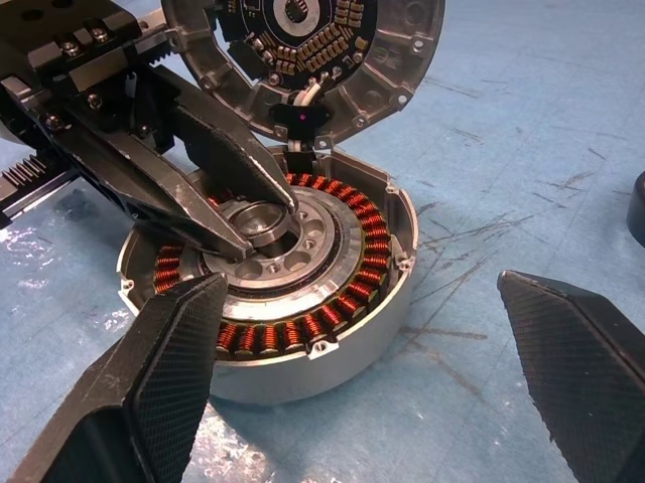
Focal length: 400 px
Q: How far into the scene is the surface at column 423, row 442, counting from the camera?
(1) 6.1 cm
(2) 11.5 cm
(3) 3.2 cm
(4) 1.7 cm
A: 2
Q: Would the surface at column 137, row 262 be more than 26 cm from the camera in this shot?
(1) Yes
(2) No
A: 2
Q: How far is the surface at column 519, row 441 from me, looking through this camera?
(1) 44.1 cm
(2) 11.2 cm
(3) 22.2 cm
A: 2
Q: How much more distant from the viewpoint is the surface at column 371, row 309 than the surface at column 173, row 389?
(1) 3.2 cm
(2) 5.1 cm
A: 2
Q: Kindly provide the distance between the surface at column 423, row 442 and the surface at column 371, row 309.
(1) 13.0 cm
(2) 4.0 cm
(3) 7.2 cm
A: 2
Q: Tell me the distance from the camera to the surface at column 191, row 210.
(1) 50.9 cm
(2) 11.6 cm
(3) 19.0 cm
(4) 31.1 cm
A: 2
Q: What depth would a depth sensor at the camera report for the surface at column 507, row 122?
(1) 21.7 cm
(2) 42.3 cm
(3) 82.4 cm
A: 1
